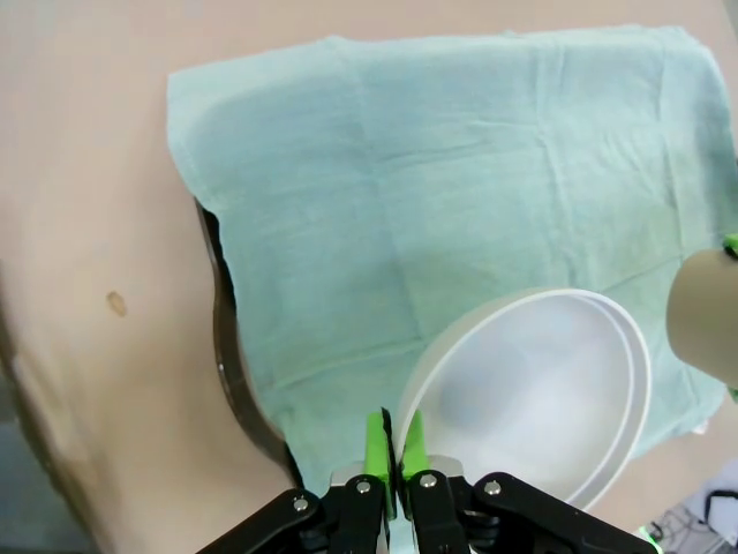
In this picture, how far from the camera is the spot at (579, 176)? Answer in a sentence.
Along the camera's viewing axis, the spot at (579, 176) is 24.6 centimetres out.
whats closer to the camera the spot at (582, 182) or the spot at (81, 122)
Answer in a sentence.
Looking at the spot at (582, 182) and the spot at (81, 122), the camera sits closer to the spot at (81, 122).
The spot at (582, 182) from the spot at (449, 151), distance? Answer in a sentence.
In the real scene, the spot at (582, 182) and the spot at (449, 151) are separated by 9.9 centimetres, point to point.
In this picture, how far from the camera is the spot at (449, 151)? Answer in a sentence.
Seen from the camera, the spot at (449, 151) lies at a depth of 23.1 centimetres.
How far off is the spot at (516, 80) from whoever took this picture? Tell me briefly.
The depth of the spot at (516, 80) is 22.6 centimetres.
